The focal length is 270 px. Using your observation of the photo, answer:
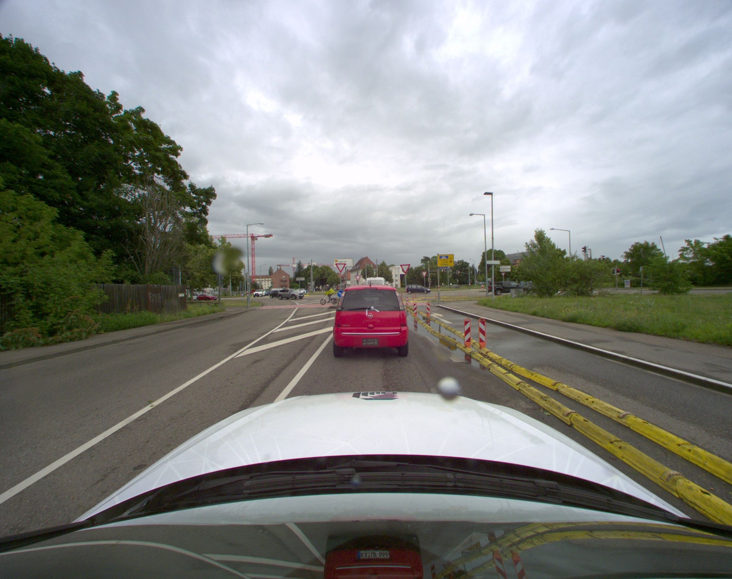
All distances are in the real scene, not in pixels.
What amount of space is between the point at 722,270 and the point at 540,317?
62879 millimetres

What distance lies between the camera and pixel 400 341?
5.77m

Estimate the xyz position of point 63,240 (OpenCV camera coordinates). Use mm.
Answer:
(-13478, -2044, 11986)

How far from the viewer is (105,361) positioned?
672 centimetres

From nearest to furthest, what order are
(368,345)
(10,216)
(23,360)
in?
(368,345), (23,360), (10,216)

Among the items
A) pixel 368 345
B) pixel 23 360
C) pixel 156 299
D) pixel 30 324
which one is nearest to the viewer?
pixel 368 345

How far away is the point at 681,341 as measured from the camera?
6290 millimetres

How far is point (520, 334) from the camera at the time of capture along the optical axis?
8499 mm

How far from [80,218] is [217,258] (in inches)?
827

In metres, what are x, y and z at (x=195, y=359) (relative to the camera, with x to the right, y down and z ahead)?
(-4.14, 1.65, 6.44)

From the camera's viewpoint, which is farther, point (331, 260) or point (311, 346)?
point (331, 260)

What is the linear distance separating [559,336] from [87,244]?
61.3 ft

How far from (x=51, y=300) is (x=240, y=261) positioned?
2749cm

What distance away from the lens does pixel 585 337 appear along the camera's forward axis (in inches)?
286

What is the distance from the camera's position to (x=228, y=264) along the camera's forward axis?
3667 cm

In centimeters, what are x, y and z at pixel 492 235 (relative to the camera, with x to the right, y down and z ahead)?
(883, -379, 2000)

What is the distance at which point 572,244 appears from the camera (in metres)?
43.9

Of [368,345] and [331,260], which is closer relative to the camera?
[368,345]

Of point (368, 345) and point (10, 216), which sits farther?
point (10, 216)

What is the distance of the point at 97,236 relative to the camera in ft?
49.4

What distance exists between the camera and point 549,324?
970 centimetres

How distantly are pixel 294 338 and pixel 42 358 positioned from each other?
6.37 m

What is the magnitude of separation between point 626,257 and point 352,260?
3392 inches
